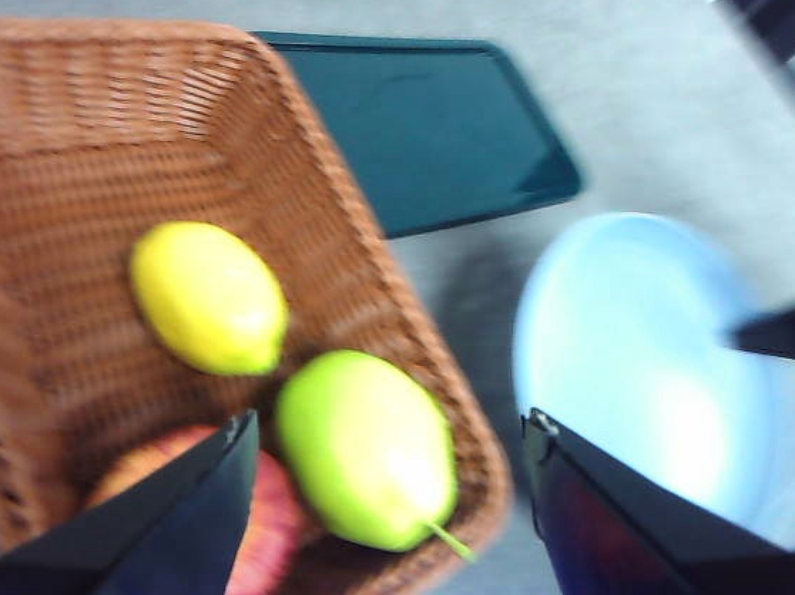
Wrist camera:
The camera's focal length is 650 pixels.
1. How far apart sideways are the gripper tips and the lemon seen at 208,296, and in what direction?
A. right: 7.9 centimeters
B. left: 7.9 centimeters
B.
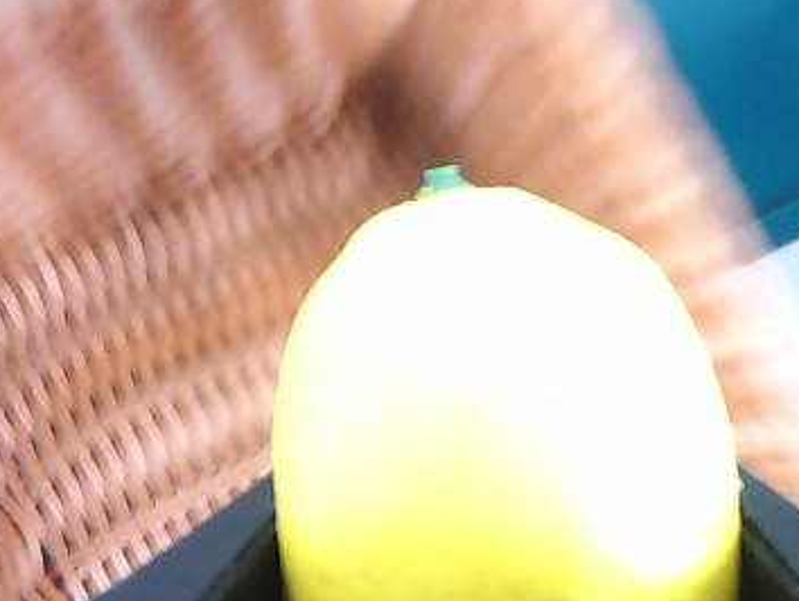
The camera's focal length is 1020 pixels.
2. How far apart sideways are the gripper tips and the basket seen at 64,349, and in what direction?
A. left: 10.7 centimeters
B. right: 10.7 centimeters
A.
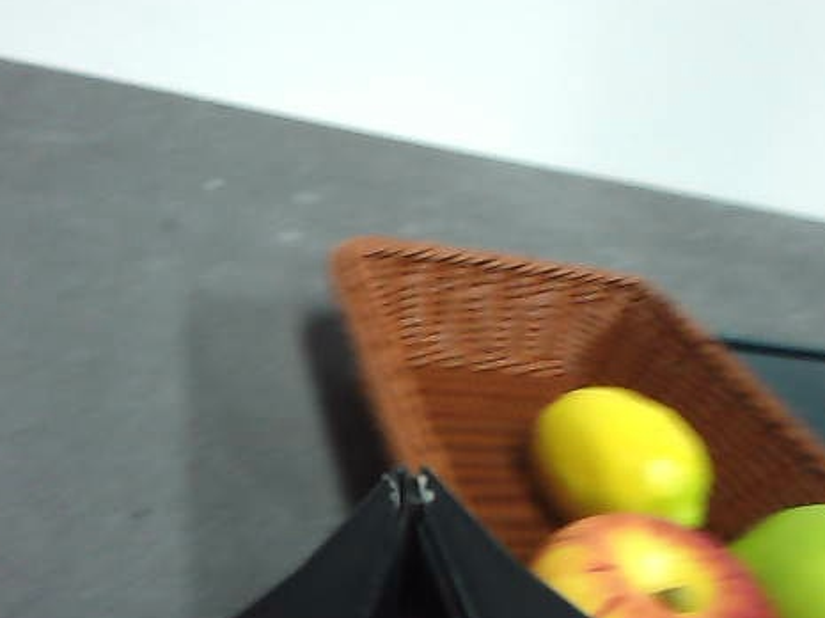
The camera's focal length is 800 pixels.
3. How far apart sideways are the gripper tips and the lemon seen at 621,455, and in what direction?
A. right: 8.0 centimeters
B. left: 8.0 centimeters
A.
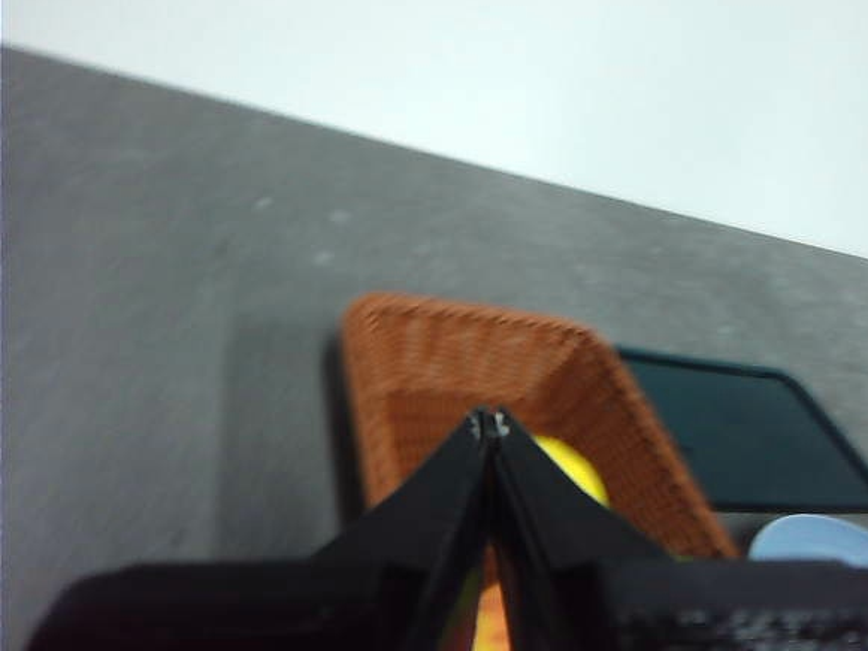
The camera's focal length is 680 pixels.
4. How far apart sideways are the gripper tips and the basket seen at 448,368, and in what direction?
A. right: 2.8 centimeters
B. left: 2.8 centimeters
B.
